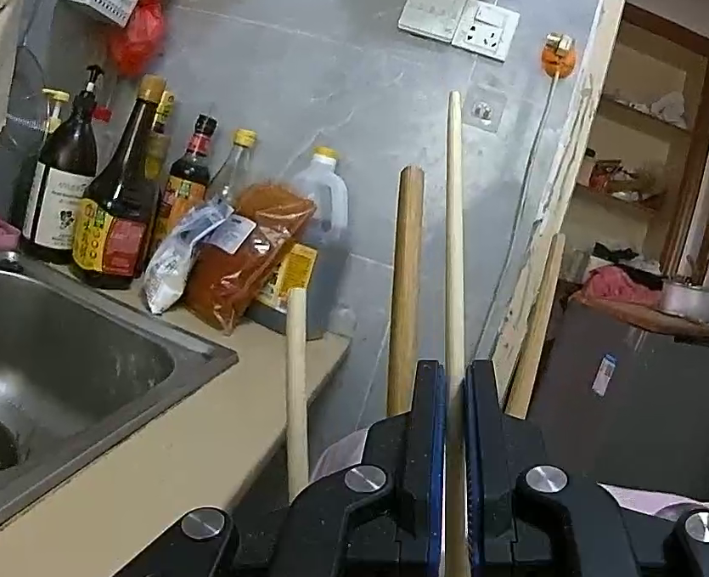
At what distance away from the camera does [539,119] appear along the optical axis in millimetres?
707

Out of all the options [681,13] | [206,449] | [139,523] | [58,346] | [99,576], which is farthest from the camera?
[681,13]

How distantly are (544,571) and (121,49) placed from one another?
2.800 feet

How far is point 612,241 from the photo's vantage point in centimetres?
196.4

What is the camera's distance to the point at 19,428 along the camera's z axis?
48.2 cm

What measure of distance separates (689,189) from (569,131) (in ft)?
4.865

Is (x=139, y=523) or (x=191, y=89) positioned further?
(x=191, y=89)

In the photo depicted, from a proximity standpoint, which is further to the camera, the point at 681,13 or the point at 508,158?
the point at 681,13

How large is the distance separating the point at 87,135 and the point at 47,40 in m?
0.167

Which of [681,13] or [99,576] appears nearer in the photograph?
[99,576]

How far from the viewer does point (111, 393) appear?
54.1 centimetres

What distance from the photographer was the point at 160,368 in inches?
20.56

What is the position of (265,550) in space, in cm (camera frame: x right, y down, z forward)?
(-1.5, 4.0, 7.3)

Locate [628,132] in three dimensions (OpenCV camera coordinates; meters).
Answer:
(1.152, -0.656, 1.922)

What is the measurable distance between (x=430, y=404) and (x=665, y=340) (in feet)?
3.870

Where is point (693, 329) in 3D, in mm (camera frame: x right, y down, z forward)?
(817, 117, 1078)

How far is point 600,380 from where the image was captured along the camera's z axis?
3.878 feet

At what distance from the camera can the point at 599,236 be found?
1.969 metres

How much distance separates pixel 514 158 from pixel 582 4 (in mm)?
283

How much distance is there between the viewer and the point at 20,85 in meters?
0.580

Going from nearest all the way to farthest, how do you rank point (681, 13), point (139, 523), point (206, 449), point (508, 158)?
point (139, 523), point (206, 449), point (508, 158), point (681, 13)

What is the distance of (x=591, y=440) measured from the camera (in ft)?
3.772

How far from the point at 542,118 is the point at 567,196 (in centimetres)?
12.5
